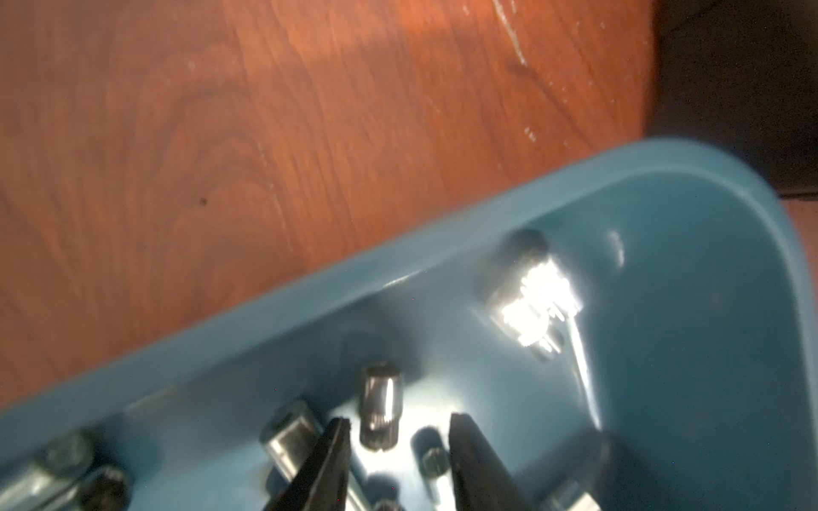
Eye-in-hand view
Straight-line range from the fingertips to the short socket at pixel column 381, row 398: 12 mm.
